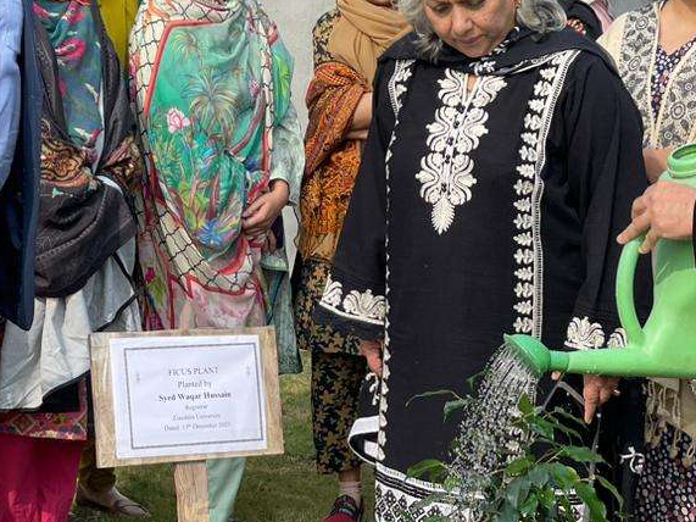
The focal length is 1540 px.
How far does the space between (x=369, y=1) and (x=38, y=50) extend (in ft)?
4.40

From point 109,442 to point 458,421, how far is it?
756 millimetres

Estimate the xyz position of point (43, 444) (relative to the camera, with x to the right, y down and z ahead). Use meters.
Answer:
(-0.86, 0.52, 4.43)

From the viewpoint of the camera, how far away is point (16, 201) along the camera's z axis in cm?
330

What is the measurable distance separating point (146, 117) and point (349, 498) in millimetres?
1408

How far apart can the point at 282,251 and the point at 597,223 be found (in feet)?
5.25

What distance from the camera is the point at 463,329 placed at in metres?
3.32

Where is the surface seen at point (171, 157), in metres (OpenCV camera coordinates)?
(-0.48, -0.28, 4.26)

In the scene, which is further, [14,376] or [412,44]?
[14,376]

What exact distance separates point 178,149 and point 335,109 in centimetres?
63

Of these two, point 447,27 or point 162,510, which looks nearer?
point 447,27

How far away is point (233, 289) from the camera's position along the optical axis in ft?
14.4

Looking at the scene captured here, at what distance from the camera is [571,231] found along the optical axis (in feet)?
10.8

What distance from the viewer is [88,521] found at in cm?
488

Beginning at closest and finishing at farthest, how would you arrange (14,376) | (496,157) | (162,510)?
(496,157)
(14,376)
(162,510)

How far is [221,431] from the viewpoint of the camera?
136 inches

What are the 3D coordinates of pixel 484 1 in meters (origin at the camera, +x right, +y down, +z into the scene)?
(0.29, -0.55, 3.23)

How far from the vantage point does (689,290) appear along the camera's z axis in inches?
104

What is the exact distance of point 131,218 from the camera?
420 centimetres

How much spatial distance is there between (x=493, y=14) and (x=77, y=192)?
133cm

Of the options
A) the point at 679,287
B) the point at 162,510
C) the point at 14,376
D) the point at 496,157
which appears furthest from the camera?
the point at 162,510

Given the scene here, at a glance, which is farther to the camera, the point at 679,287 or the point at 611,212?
the point at 611,212

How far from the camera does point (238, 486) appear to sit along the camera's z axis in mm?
4490
